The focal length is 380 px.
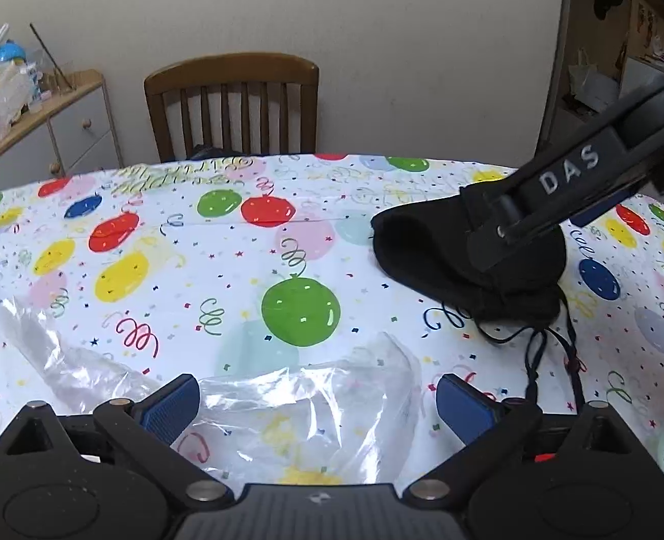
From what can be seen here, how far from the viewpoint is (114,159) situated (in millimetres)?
902

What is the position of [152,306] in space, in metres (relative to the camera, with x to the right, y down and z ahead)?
(-0.106, 0.021, 0.208)

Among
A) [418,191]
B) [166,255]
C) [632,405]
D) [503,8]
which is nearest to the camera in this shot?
[632,405]

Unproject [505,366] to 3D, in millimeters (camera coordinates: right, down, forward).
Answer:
(91, 49, 181)

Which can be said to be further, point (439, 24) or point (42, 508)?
point (439, 24)

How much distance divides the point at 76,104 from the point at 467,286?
90.0 cm

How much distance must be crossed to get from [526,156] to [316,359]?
1.196 meters

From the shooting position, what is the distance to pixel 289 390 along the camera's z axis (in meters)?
0.169

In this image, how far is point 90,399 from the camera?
156mm

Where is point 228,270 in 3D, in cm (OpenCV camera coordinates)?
(-6.5, 0.0, 23.4)

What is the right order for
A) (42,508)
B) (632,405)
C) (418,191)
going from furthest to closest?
(418,191) → (632,405) → (42,508)

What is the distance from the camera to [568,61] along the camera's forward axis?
2092 millimetres

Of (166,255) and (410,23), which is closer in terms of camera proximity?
(166,255)

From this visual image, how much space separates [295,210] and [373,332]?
0.126 meters

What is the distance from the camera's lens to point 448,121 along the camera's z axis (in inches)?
39.82

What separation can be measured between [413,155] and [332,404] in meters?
1.021

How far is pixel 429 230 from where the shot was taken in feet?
0.733

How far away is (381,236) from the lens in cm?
23.2

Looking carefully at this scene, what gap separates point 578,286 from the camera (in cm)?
23.2

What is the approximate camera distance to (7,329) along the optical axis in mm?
185

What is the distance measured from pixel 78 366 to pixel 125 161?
995mm

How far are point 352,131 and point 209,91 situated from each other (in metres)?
0.401

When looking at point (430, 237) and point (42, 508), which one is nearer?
point (42, 508)
